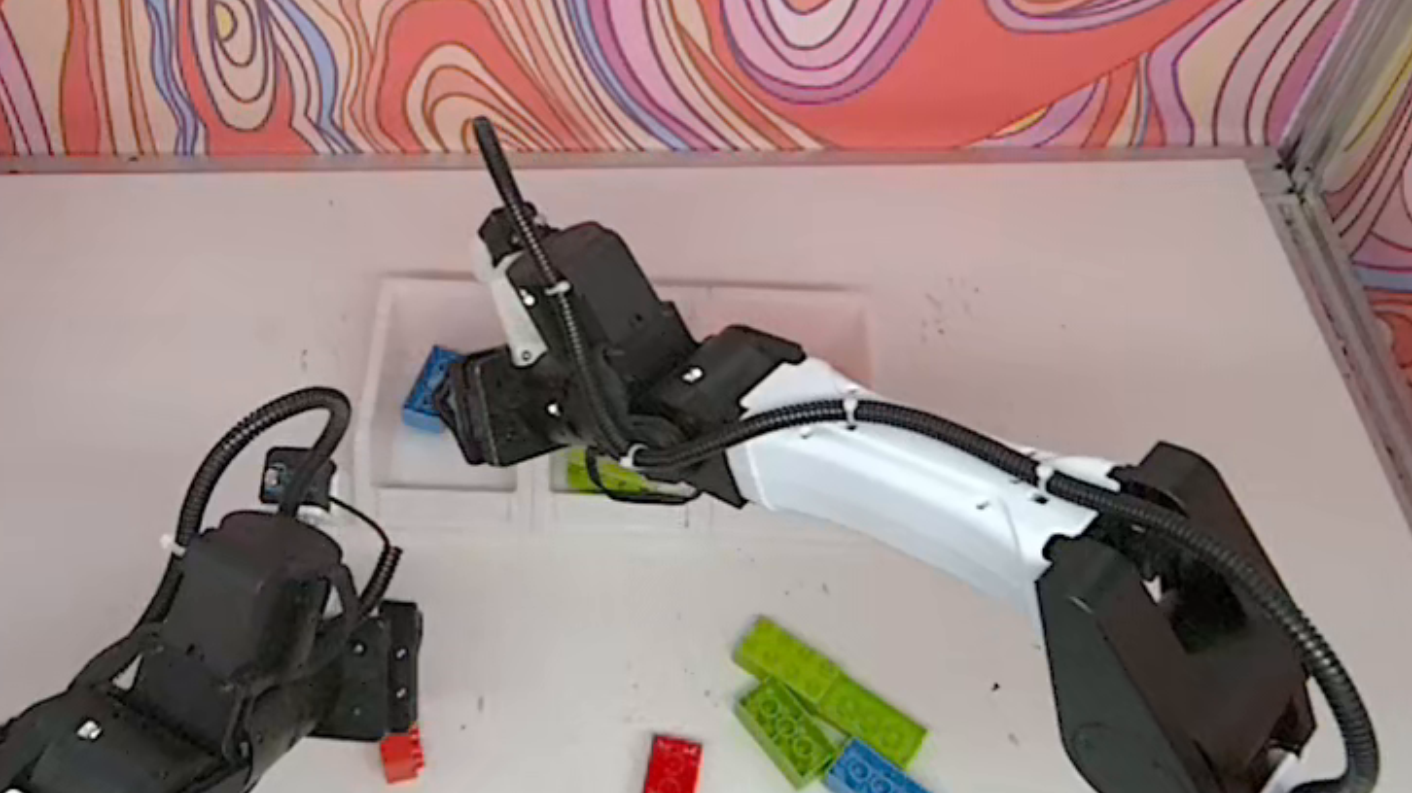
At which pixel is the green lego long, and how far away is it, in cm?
(847, 706), 92.0 cm
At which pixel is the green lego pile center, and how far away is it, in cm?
(798, 745), 88.8 cm
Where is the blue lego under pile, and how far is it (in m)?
(872, 786), 0.871 m
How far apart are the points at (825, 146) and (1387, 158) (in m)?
0.461
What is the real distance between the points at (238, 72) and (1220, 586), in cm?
90.0
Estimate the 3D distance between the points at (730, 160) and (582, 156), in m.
0.133
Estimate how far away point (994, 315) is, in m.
1.139
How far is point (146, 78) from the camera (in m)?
1.209
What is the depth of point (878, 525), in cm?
63.0
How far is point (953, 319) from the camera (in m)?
1.131
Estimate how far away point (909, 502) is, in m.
0.603
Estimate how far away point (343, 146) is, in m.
1.275
